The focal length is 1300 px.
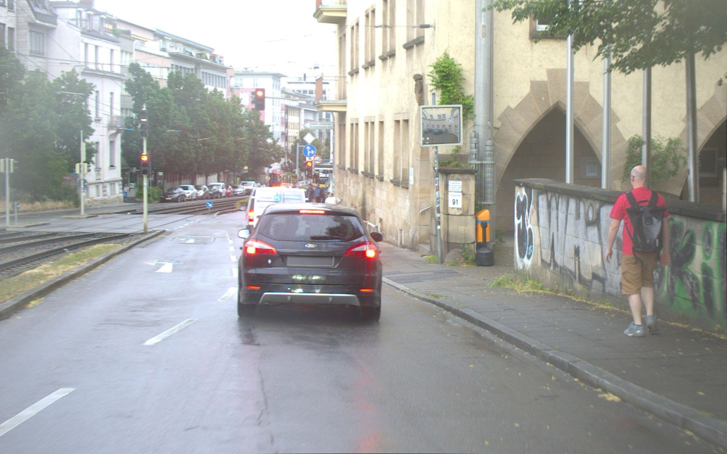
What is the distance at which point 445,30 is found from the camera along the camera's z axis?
31.2m

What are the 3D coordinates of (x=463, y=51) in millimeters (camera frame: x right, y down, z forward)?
(2423, -4043, 30803)

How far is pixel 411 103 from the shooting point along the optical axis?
3748cm

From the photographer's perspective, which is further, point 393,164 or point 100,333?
point 393,164

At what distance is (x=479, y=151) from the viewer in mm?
30974

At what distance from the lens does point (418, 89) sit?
35903 mm

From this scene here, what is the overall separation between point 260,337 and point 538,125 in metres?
17.2

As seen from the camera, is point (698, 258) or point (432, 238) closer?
point (698, 258)

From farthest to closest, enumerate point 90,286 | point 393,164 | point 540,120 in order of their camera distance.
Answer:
point 393,164
point 540,120
point 90,286

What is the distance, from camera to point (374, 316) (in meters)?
15.3

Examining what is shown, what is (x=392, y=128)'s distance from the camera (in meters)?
42.1

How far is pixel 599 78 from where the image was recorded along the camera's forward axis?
31173mm

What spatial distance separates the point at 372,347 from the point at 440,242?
1976cm

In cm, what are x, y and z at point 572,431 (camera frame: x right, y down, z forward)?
(154, 151, 943)

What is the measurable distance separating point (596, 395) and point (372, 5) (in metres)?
37.9

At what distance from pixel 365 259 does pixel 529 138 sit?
16433mm

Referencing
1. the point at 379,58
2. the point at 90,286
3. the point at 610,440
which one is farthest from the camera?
the point at 379,58

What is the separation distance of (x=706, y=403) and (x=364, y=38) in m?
42.5

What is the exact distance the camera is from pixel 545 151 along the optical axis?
34633 millimetres

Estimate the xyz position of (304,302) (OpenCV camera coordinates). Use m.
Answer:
(-0.66, 0.93, 15.12)

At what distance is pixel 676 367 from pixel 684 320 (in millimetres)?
2722

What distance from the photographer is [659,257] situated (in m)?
13.5
